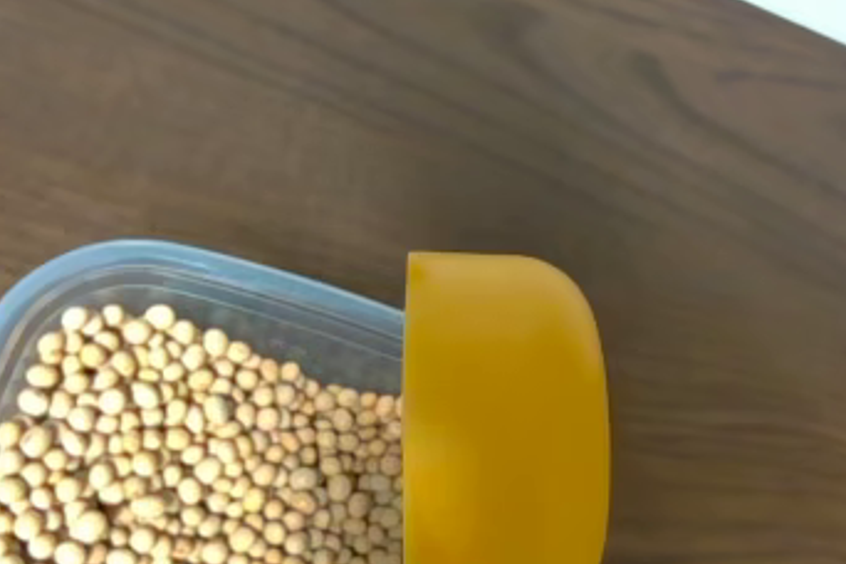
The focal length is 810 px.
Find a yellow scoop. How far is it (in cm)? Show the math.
Location: (503, 384)
Opposite edges: (404, 447), (607, 447)
Apparent size = 607 − 404 = 203 px
Real size ≈ 2.9 cm
Distance from the camera = focal length × real size / apparent size = 810 × 2.9 / 203 = 11.6 cm
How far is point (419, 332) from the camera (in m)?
0.11
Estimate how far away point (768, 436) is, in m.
0.33
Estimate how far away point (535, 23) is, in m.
0.37
